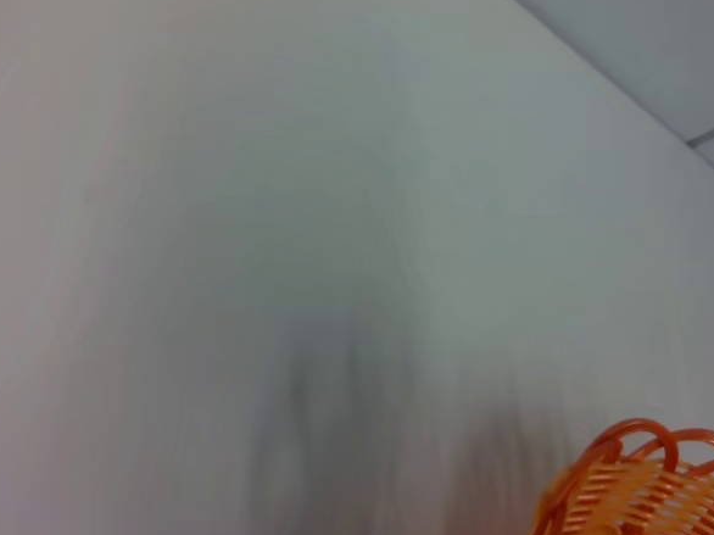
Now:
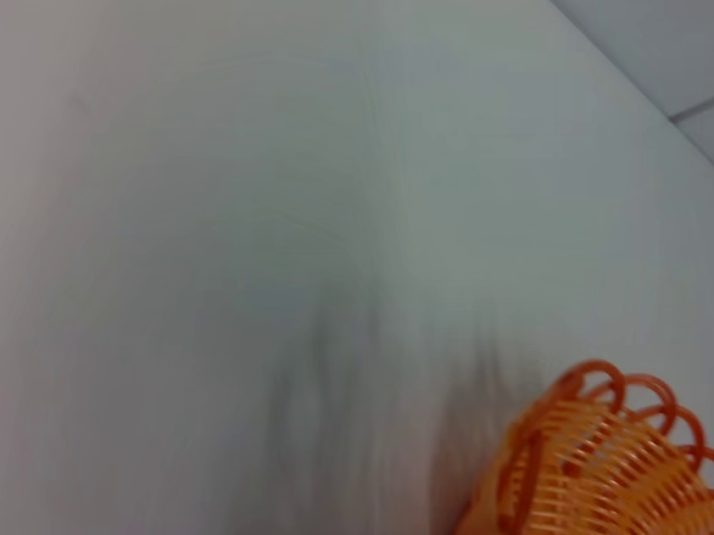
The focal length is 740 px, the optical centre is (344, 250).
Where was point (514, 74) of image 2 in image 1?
[523, 118]
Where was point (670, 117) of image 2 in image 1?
[688, 141]
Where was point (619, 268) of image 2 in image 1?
[641, 303]
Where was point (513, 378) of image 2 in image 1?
[534, 428]
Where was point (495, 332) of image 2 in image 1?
[514, 382]
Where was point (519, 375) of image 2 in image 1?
[541, 425]
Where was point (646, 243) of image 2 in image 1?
[668, 274]
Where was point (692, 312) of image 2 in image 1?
out of view
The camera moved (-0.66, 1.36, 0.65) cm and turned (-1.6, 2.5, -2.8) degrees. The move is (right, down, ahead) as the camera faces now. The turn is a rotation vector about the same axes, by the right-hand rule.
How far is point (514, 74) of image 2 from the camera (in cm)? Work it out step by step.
Match in image 1: (523, 118)
Lens distortion: small
Without the rotation = (523, 118) rotated by (1.6, -2.5, 2.8) degrees = (497, 106)
Parallax in y = 106 − 74 = 32 px
Pixels from centre = 106 − 250 = -144 px
Depth = (focal length × move down − pixels from centre × move ahead) ÷ parallax = (740 × 1.36 − (-144) × 0.65) ÷ 32 = (1006.4 − (-93.6)) ÷ 32 = 1100 ÷ 32 = 34.4 cm
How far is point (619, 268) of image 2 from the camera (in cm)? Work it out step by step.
Match in image 1: (641, 303)
Lens distortion: small
Without the rotation = (641, 303) rotated by (1.6, -2.5, 2.8) degrees = (601, 295)
Parallax in y = 295 − 268 = 27 px
Pixels from centre = 295 − 250 = 45 px
Depth = (focal length × move down − pixels from centre × move ahead) ÷ parallax = (740 × 1.36 − 45 × 0.65) ÷ 27 = (1006.4 − 29.25) ÷ 27 = 977.15 ÷ 27 = 36.2 cm
